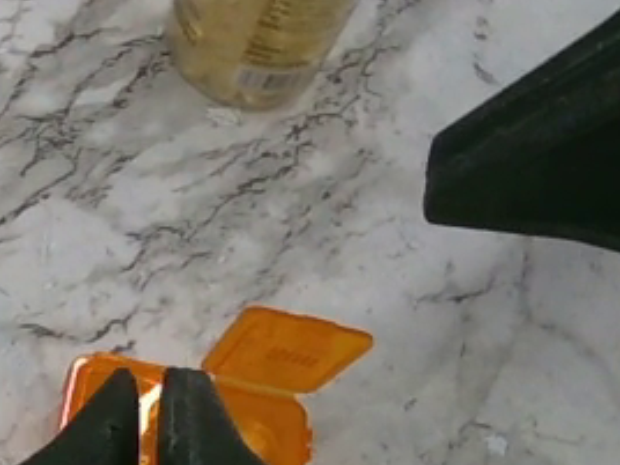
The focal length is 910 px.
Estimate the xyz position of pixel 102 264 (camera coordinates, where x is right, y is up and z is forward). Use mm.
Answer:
(-55, -9, 236)

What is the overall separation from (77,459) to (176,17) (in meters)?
0.187

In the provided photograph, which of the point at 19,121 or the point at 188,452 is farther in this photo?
the point at 19,121

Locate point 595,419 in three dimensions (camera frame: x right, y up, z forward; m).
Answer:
(0.081, -0.054, 0.268)

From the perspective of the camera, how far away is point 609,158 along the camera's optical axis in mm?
164

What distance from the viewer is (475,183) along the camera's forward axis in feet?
0.556

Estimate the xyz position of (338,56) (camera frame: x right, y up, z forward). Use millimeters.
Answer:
(9, 57, 302)

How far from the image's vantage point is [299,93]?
0.927 ft

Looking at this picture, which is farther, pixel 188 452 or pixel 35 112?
pixel 35 112

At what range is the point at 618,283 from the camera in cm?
29.7

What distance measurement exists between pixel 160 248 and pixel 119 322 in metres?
0.026

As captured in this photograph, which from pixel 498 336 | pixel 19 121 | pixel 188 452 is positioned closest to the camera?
pixel 188 452

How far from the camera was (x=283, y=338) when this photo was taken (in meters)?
0.185

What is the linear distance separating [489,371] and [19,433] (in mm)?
132

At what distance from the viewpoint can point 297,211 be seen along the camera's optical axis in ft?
0.873

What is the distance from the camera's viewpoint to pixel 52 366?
218 millimetres

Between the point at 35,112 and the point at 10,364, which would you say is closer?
the point at 10,364

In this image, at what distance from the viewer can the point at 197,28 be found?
0.844 feet

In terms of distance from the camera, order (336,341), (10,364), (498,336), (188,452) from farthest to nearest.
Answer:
(498,336)
(10,364)
(336,341)
(188,452)

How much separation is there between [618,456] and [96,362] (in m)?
0.154

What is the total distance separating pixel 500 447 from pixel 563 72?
0.407 feet

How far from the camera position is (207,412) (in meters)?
0.119

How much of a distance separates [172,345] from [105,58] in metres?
0.092
